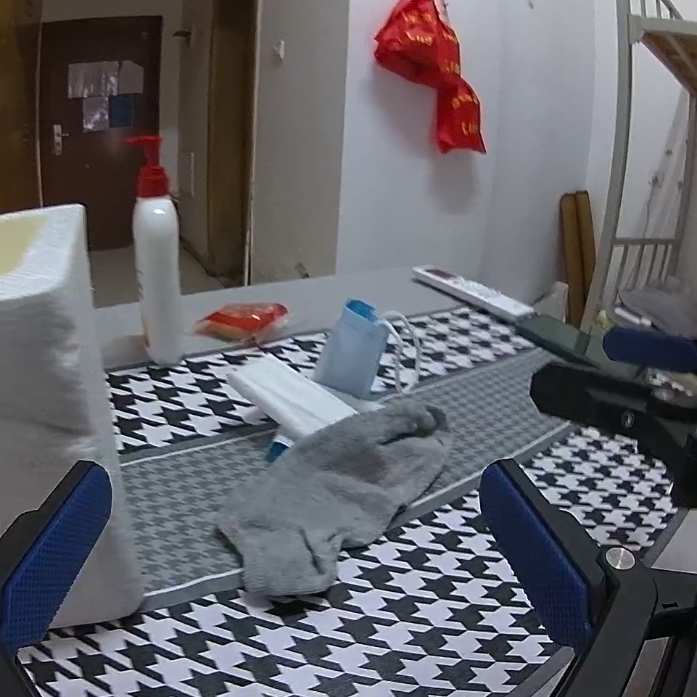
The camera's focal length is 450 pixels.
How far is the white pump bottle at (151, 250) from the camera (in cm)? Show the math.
True span ≈ 3.7 cm
Edges: (134, 251), (179, 249)
Span in pixels = √((179 - 134)² + (251 - 249)²) = 45 px
Distance from the camera = focal length · true span / span in pixels = 450 · 3.7 / 45 = 37.0 cm
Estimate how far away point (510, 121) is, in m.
1.603
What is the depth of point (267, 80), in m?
1.767
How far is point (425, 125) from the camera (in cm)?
143.8
